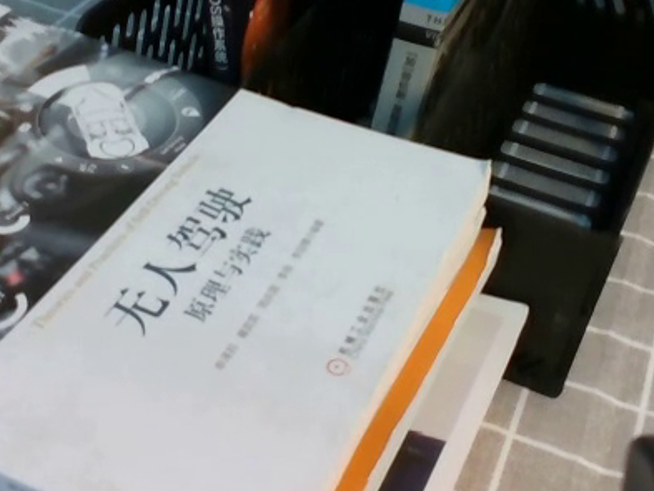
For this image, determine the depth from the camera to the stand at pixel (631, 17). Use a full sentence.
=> The camera's distance to the stand at pixel (631, 17) comes out to 60.0 cm.
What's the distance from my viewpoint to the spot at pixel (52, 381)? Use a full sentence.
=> The camera's distance to the spot at pixel (52, 381) comes out to 28.6 cm.
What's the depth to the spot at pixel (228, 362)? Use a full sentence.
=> Seen from the camera, the spot at pixel (228, 362) lies at a depth of 29.8 cm.
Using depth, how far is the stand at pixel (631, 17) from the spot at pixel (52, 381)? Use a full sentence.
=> The segment joining the stand at pixel (631, 17) and the spot at pixel (52, 381) has a length of 44.1 cm.
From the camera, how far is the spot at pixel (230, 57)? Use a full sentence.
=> Measured from the camera, the spot at pixel (230, 57) is 43.3 cm away.
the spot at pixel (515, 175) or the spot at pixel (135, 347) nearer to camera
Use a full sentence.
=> Looking at the spot at pixel (515, 175) and the spot at pixel (135, 347), what sits nearer the lens is the spot at pixel (135, 347).
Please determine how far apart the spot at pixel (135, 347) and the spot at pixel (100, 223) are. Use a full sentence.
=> The distance separating the spot at pixel (135, 347) and the spot at pixel (100, 223) is roughly 5.7 cm.
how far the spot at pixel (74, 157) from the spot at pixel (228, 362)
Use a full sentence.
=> The distance separating the spot at pixel (74, 157) and the spot at pixel (228, 362) is roughly 11.2 cm.
